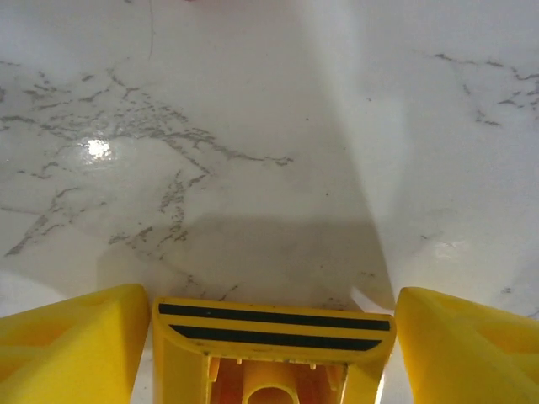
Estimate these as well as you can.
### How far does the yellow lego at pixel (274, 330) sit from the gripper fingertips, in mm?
16 millimetres

